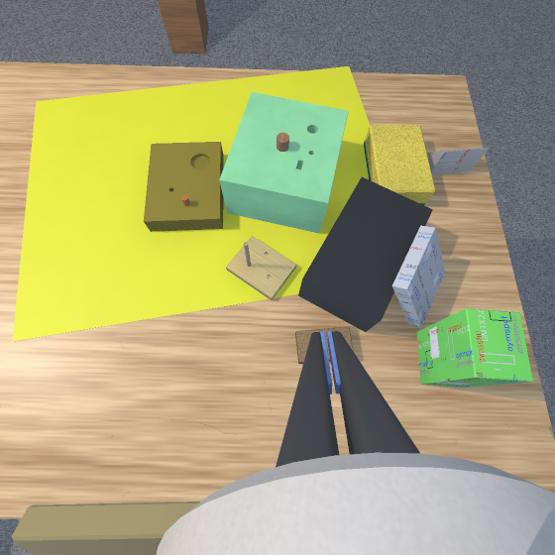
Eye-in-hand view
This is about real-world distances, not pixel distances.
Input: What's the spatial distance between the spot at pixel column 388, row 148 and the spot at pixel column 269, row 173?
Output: ~165 mm.
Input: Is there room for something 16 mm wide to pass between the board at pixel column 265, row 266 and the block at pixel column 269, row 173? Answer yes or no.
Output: Yes.
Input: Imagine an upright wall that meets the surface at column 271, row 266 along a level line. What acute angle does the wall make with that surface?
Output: ~90 degrees.
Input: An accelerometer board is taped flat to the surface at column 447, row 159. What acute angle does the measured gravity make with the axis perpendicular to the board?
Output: ~90 degrees.
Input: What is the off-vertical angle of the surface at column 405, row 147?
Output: ~90 degrees.
